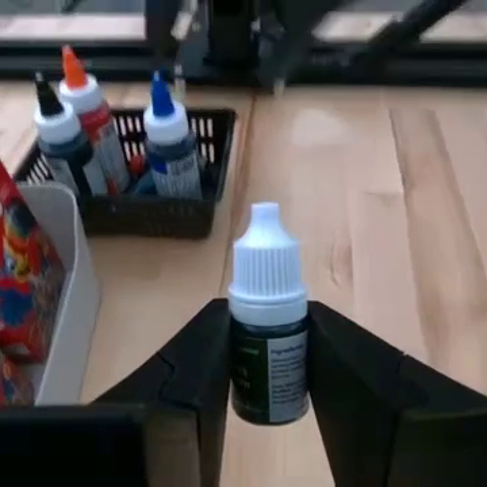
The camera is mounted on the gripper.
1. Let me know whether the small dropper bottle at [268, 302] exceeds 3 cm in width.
No
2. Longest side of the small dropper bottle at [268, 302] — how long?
~4.9 cm
